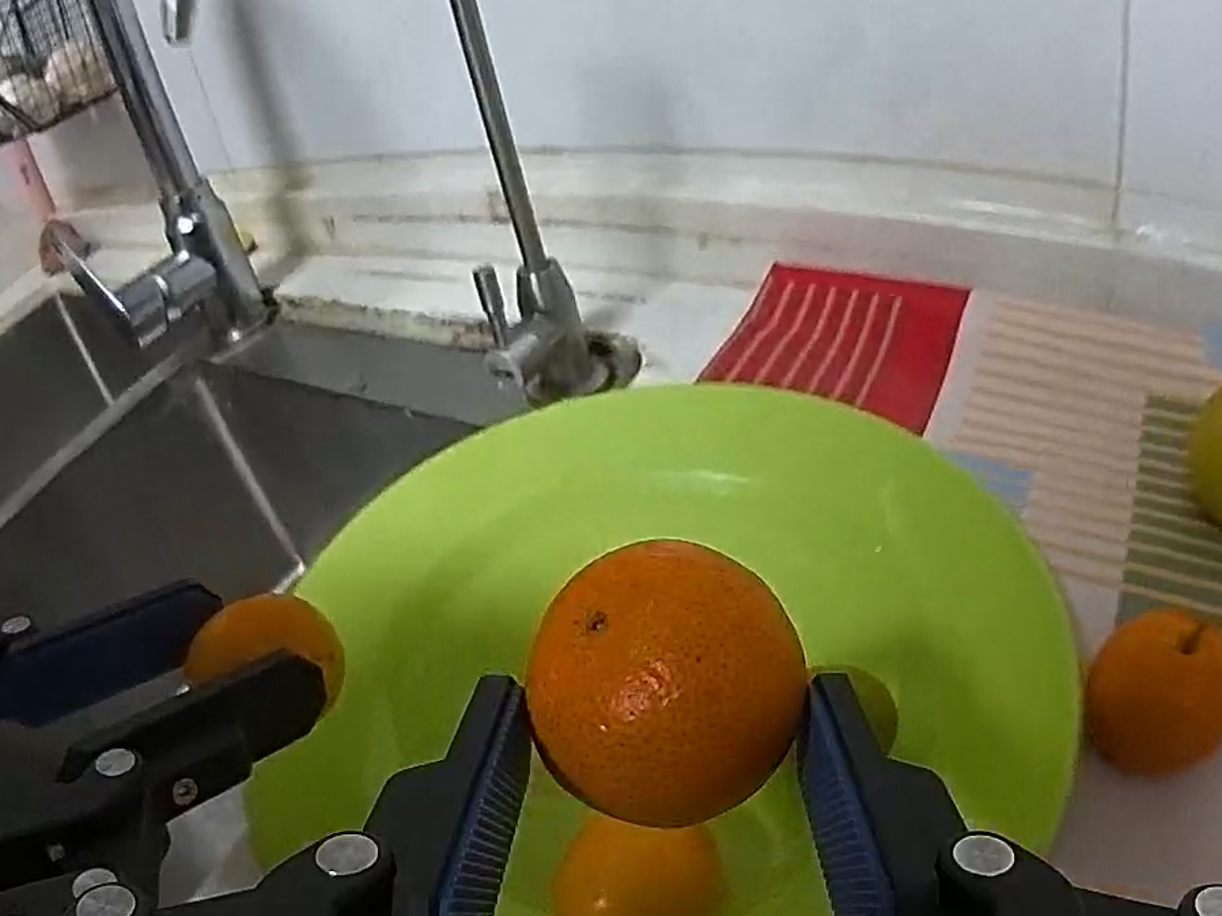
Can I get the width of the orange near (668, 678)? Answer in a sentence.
I'd put it at 3.8 cm.
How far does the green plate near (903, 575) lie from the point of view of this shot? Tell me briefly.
Depth: 22.3 cm.
